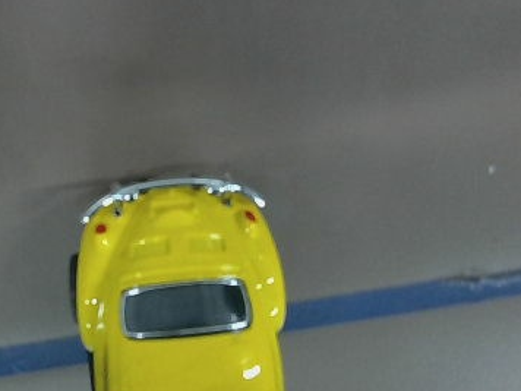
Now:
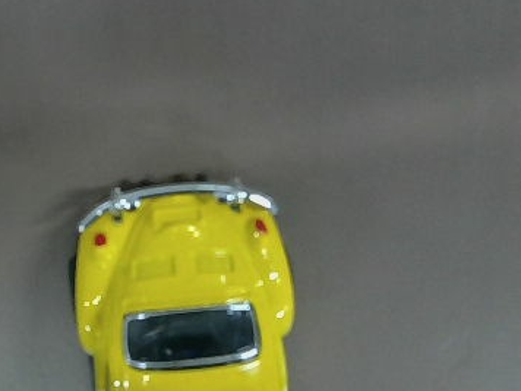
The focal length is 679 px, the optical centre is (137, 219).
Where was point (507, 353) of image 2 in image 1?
[435, 84]
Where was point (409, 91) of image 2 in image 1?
out of view
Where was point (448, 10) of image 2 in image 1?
out of view
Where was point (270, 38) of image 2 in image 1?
out of view
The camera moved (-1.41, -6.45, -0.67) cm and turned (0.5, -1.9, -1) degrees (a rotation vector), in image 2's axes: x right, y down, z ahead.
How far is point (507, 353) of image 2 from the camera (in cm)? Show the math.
In image 1: (435, 84)
Lens distortion: small
With the camera's turn undone = (435, 84) rotated by (-0.5, 1.9, 1) degrees = (464, 94)
Parallax in y = 94 - 353 = -259 px
Pixels from centre = 94 - 219 = -125 px
Depth = (focal length * move down - pixels from centre * move ahead) / parallax = (679 * (-6.45) - (-125) * (-0.67)) / (-259) = (-4379.55 - 83.75) / (-259) = -4463.3 / (-259) = 17.2 cm
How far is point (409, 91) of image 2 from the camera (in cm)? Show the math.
In image 1: out of view, so can't triangulate
Depth: about 14.2 cm
